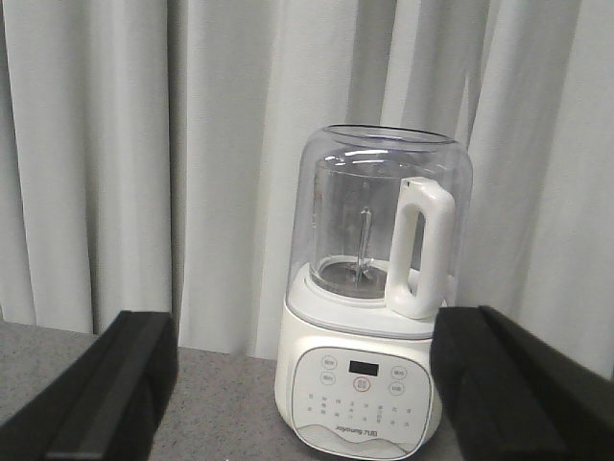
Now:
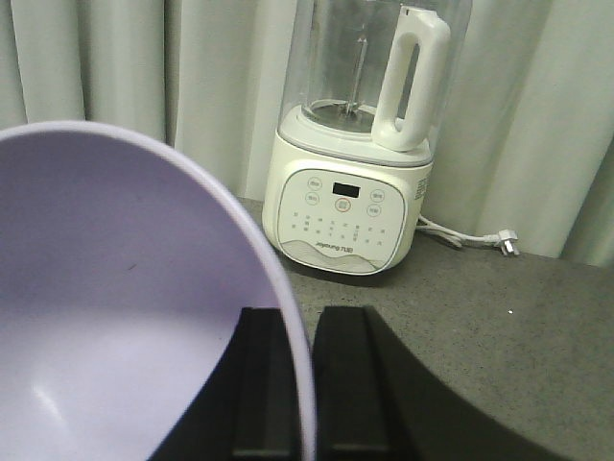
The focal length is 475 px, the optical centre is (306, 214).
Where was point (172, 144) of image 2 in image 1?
[179, 306]
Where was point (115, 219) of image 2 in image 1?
out of view
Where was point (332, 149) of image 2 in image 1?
[345, 324]
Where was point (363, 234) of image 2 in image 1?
[387, 415]
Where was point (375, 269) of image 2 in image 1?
[405, 453]
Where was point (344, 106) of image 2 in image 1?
[354, 267]
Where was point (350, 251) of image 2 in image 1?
[375, 434]
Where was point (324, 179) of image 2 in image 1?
[339, 357]
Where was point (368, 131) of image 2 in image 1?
[382, 295]
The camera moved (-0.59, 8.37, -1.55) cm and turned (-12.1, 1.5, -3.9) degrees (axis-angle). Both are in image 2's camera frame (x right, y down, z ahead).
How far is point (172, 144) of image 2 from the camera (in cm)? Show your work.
In image 1: (179, 306)
Lens distortion: small
Corrected for the turn = (179, 306) rotated by (12.1, -1.5, 3.9) degrees = (165, 196)
Disparity in y = 196 - 144 = 52 px
Pixels from centre = 196 - 214 = -18 px
Depth = (focal length × move down - pixels from centre × move ahead) / disparity = (475 × 8.37 - (-18) × (-1.55)) / 52 = (3975.75 - 27.9) / 52 = 3947.85 / 52 = 75.9 cm
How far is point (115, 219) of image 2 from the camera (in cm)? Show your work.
In image 1: out of view, so can't triangulate
Estimated depth ≈ 15.1 cm
